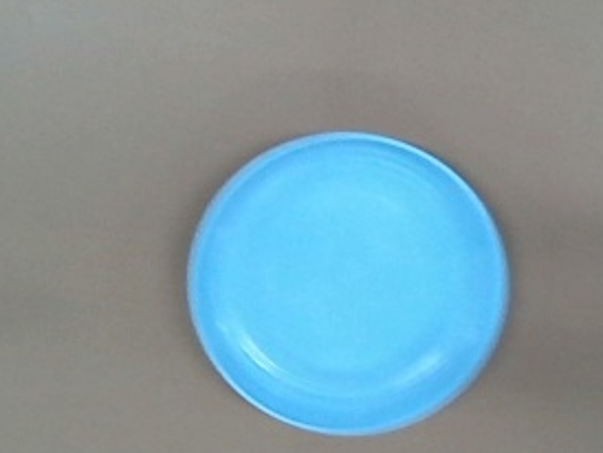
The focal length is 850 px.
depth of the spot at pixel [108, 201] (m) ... 0.560
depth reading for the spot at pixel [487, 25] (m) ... 0.520
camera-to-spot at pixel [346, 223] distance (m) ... 0.545
